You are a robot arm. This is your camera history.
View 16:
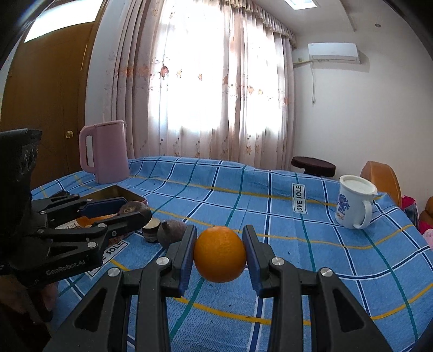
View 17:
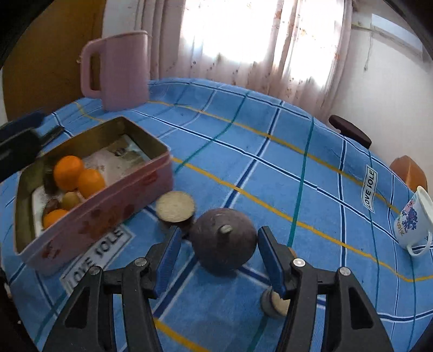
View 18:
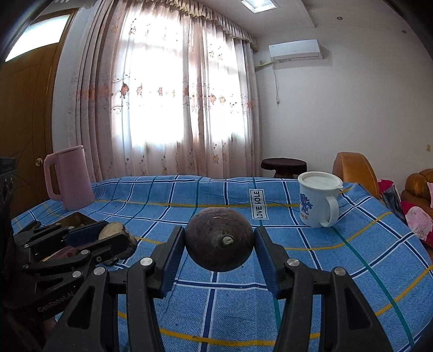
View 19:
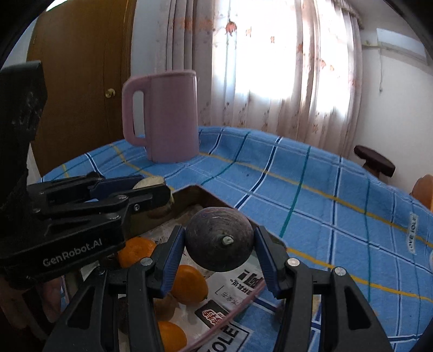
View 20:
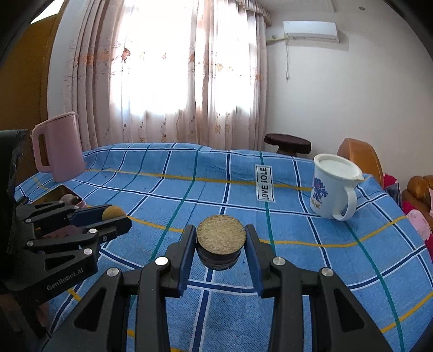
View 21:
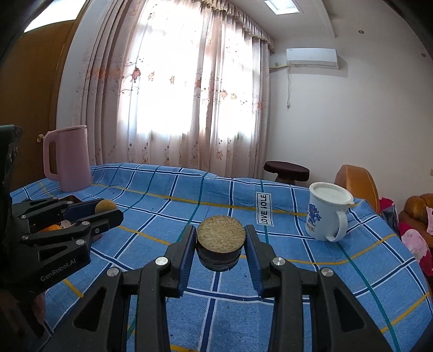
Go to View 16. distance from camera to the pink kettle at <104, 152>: 460 mm
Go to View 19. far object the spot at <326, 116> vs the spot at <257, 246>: the spot at <326, 116>
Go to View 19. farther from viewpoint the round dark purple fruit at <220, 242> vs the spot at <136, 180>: the spot at <136, 180>
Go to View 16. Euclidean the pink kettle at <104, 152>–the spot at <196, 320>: 554 mm
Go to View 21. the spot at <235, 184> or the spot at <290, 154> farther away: the spot at <290, 154>
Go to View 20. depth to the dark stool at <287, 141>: 1777 mm
